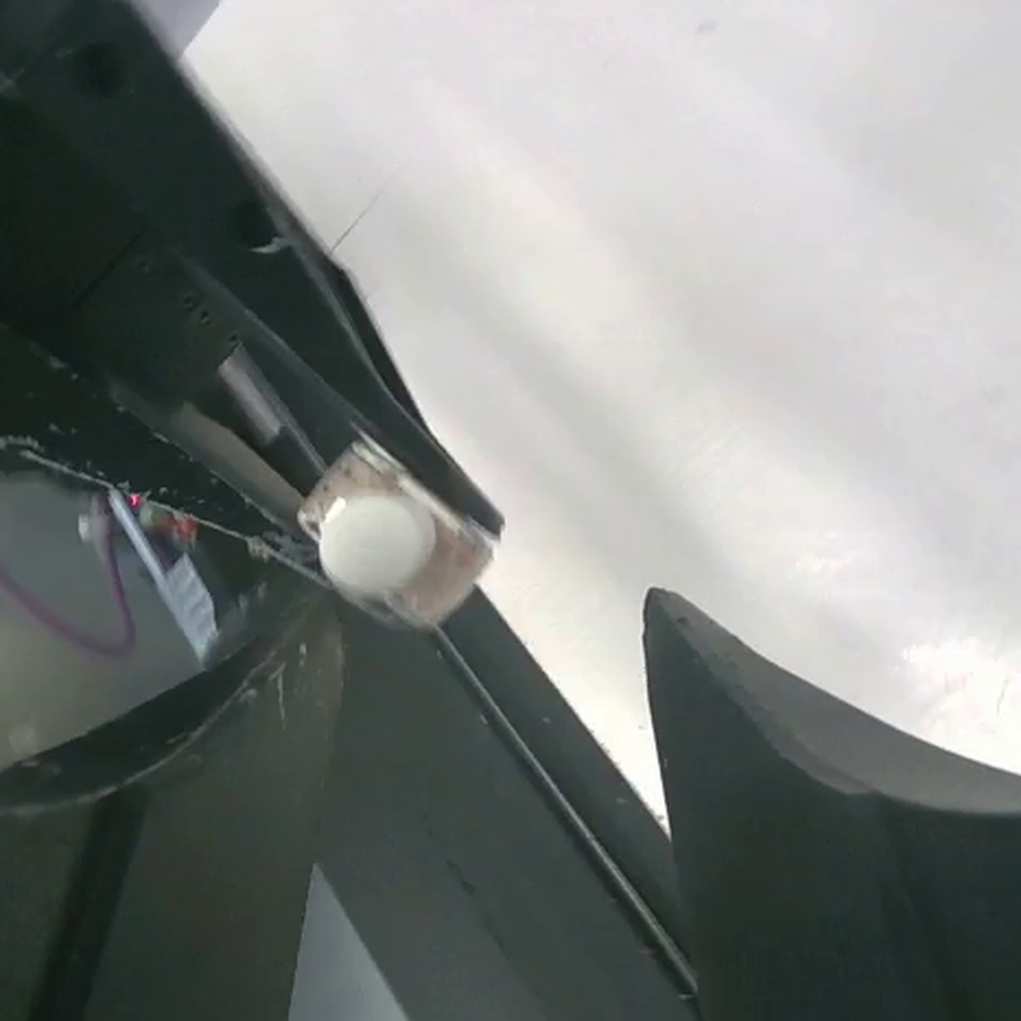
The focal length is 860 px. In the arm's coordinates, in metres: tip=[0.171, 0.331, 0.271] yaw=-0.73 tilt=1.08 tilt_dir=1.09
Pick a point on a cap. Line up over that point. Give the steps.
Cap: at (377, 541)
Spot straight below the gripper: (743, 618)
Offset right in the picture ≈ -0.023 m
Offset up in the picture ≈ 0.013 m
Picture right, in the arm's axes = (cos(yaw), sin(yaw)) = (cos(-0.73), sin(-0.73)) = (0.745, -0.667)
Picture up, in the arm's axes = (-sin(yaw), cos(yaw)) = (0.667, 0.745)
Move = offset right × picture right + offset up × picture up = -0.023 × (0.745, -0.667) + 0.013 × (0.667, 0.745) = (-0.008, 0.025) m
Goal = tip + move = (0.171, 0.331) + (-0.008, 0.025) = (0.163, 0.356) m
Distance to move = √((-0.008)² + 0.025²) = 0.026 m
Already lined up (within 0.02 m)? 0.026 ≥ 0.02, so no
